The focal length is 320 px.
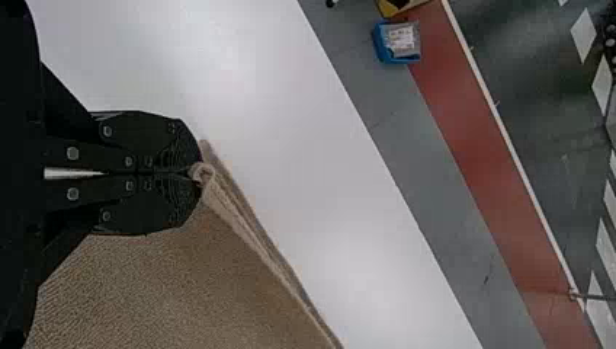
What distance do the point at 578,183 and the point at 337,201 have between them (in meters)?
4.535

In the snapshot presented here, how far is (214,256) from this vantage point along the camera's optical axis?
258 mm

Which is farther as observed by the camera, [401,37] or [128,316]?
[401,37]

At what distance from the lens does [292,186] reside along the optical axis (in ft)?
1.038

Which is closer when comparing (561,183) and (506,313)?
(506,313)

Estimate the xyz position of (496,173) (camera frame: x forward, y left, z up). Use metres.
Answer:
(2.390, -1.437, -0.004)

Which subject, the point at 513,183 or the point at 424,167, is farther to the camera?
the point at 513,183

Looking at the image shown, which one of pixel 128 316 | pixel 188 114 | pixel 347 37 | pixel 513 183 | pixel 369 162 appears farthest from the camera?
pixel 513 183

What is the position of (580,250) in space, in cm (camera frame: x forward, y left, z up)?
(320.1, -279.8, -79.8)

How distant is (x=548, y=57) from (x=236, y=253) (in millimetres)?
4995

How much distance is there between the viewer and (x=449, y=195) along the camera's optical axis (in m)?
1.937

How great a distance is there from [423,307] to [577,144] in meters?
4.795

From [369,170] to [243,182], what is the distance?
0.531 feet

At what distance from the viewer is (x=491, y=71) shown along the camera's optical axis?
2.745 metres

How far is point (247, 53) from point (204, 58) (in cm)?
4.6

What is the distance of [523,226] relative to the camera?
8.232 feet

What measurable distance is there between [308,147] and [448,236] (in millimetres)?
1758

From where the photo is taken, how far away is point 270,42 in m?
0.329

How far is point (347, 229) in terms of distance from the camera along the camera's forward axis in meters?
0.346

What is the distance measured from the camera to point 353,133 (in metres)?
0.374

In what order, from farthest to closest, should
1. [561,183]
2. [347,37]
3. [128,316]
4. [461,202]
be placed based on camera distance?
[561,183] > [461,202] > [347,37] > [128,316]

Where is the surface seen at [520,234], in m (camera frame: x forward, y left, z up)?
(2.442, -1.665, -0.483)

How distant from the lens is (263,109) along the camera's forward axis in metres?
0.311
